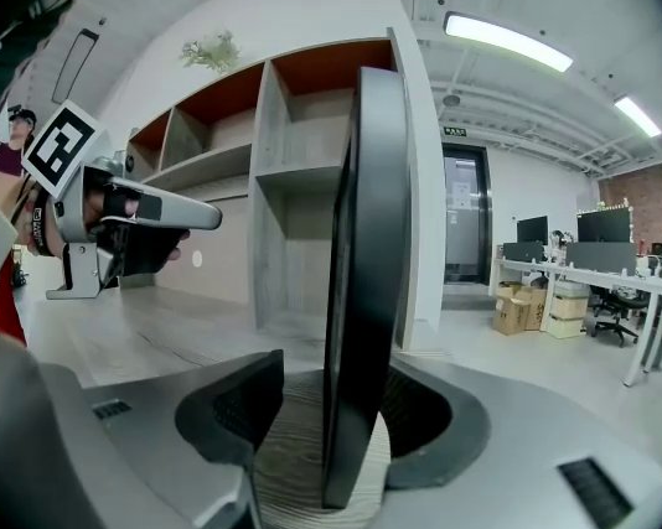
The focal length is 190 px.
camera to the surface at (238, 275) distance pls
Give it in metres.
It's about 0.441 metres away.
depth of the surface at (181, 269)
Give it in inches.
Looks like 19.5 inches.
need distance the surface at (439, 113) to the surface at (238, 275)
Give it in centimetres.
Around 272.0 centimetres, point to point.
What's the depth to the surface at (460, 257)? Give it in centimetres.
About 243.8 centimetres from the camera.
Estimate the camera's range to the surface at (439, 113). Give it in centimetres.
That's 170.9 centimetres.
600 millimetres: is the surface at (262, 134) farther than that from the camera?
no
